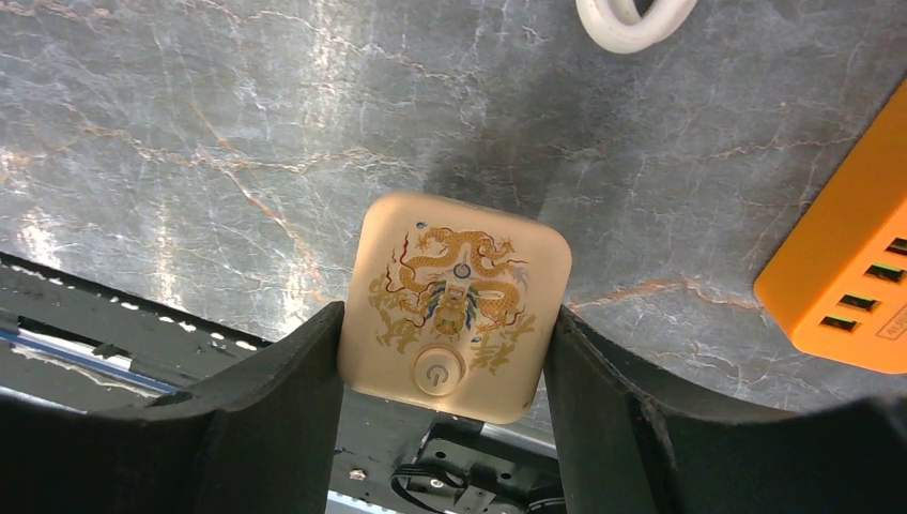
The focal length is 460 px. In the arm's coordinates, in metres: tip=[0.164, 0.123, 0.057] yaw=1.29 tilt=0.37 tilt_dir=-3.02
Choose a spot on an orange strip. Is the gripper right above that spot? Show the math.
Orange strip: pixel (845, 278)
Going straight down, the gripper lands at: (446, 310)
Offset right in the picture ~ 0.126 m
Offset up in the picture ~ 0.009 m
Picture right, in the arm's axes = (cos(yaw), sin(yaw)) = (cos(1.29), sin(1.29)) = (0.277, 0.961)
Picture up, in the arm's axes = (-sin(yaw), cos(yaw)) = (-0.961, 0.277)
Move = offset right * picture right + offset up * picture up = 0.126 * (0.277, 0.961) + 0.009 * (-0.961, 0.277) = (0.026, 0.124) m
Target = tip + move = (0.164, 0.123) + (0.026, 0.124) = (0.190, 0.247) m
Distance to move = sqrt(0.026**2 + 0.124**2) = 0.127 m
Lined up (within 0.02 m)? 0.127 >= 0.02, so no
